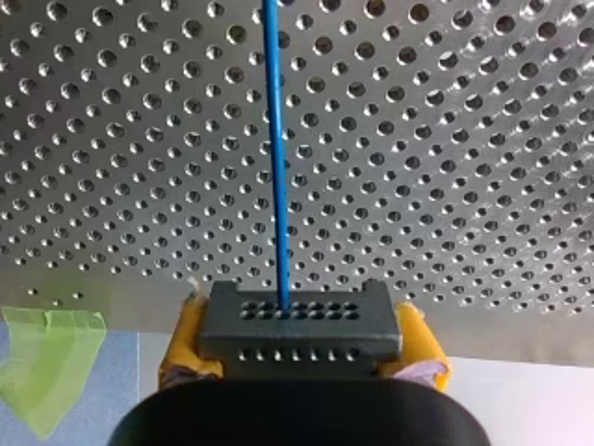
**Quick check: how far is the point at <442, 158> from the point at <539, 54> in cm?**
about 6.9 cm

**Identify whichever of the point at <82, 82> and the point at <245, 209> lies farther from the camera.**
the point at <245, 209>

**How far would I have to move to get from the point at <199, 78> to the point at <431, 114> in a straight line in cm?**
about 11.9 cm

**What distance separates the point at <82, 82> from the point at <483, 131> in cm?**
about 20.6 cm

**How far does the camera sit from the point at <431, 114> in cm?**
about 29.1 cm

